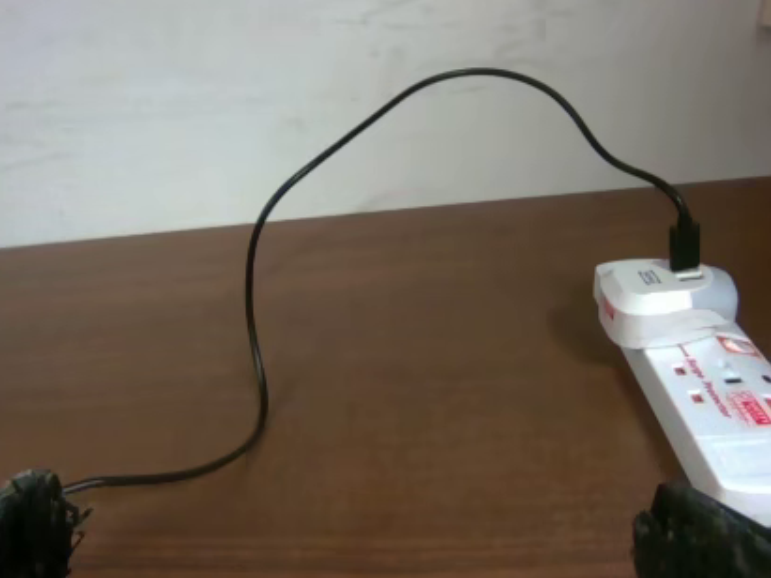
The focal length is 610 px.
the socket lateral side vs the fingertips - Right.
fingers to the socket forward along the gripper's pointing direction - 194 mm.
